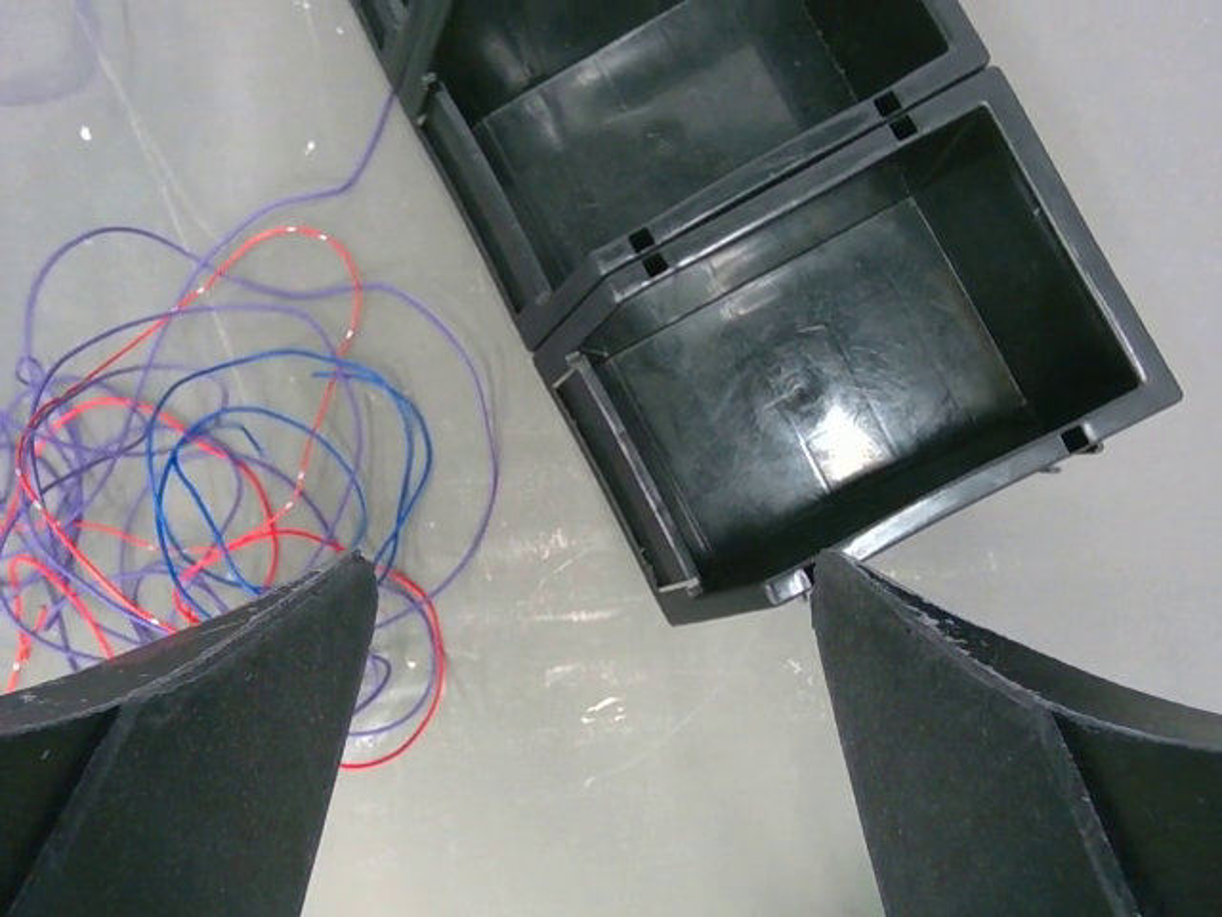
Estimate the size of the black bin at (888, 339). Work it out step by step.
True size ≈ 17.9 cm
Edges: (610, 492), (1087, 233)
Size in the image = √((1087 − 610)² + (492 − 233)²) = 543 px
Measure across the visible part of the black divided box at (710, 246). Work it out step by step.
True size ≈ 18.3 cm
Edges: (525, 342), (1011, 93)
Size in the image = √((1011 − 525)² + (342 − 93)²) = 546 px
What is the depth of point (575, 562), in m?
0.33
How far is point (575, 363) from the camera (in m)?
0.28
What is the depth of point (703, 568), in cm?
30.6
